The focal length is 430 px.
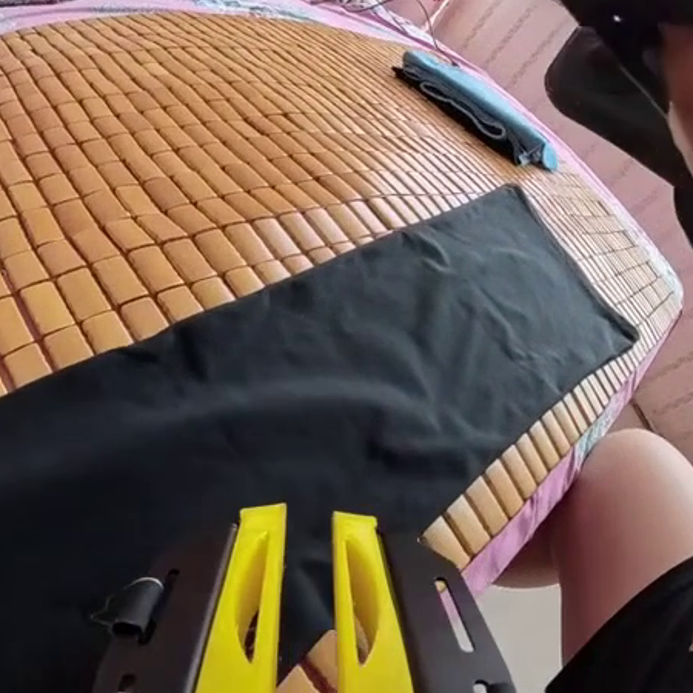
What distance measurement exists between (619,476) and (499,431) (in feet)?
0.472

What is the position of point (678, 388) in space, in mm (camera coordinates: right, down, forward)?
(1194, 48, 1342)

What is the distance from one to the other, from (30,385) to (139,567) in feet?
0.331

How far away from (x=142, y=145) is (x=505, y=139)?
1.634 ft

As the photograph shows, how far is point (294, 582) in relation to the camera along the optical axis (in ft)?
0.546

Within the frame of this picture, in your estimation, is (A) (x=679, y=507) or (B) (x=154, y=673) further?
(A) (x=679, y=507)

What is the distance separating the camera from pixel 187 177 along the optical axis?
0.312 metres

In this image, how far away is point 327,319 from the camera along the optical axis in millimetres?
266

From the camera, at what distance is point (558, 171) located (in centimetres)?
74.8

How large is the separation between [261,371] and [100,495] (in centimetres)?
10.0

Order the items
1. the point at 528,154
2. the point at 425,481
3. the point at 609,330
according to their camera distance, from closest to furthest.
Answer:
the point at 425,481 → the point at 609,330 → the point at 528,154

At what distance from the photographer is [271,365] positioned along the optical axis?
0.748ft

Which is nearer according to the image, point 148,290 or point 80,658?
point 80,658

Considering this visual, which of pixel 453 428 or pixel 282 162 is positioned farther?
pixel 282 162

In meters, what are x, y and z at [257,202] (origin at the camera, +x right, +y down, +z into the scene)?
(-0.061, -0.108, 0.318)

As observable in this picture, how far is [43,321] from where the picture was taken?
19.6 cm

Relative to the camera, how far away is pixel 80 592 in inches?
4.98

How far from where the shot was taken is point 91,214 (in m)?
0.259

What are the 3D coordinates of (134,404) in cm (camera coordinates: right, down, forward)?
(-9.6, 2.1, 18.4)

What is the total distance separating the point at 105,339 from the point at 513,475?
0.253 m

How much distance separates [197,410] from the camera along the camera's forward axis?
195 millimetres

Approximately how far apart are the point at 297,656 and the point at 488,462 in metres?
0.166

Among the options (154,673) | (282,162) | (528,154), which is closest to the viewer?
(154,673)
